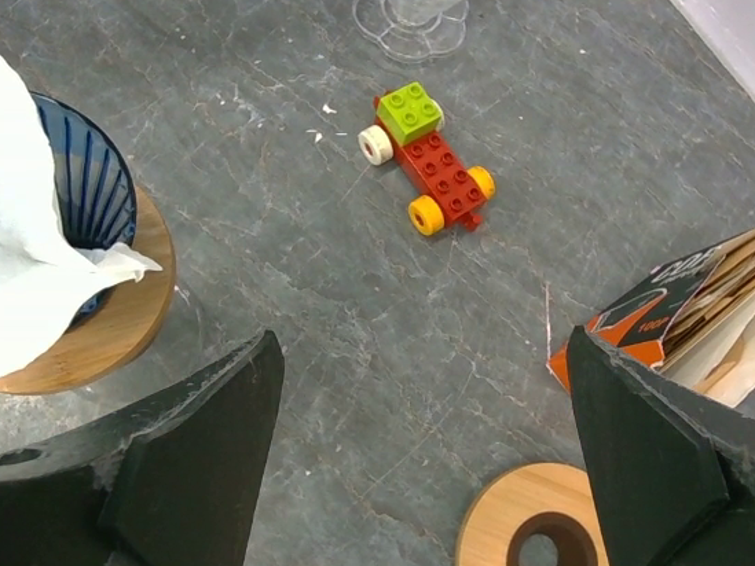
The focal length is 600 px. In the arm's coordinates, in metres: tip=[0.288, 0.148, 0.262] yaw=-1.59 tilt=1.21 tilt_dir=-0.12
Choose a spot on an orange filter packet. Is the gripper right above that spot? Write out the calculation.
Orange filter packet: pixel (711, 307)
Where the gripper would land: (334, 422)
Error right in the picture ≈ 0.201 m
Error up in the picture ≈ 0.058 m
Picture right, in the arm's axes = (cos(yaw), sin(yaw)) = (cos(-1.59), sin(-1.59)) = (-0.019, -1.000)
Picture up, in the arm's axes = (-sin(yaw), cos(yaw)) = (1.000, -0.019)
Move = error right × picture right + error up × picture up = 0.201 × (-0.019, -1.000) + 0.058 × (1.000, -0.019) = (0.054, -0.202) m
New position = tip + move = (0.288, 0.148) + (0.054, -0.202) = (0.342, -0.054) m
Length of the move = √(0.054² + (-0.202)²) = 0.209 m
Lined up (within 0.02 m)? 0.209 ≥ 0.02, so no
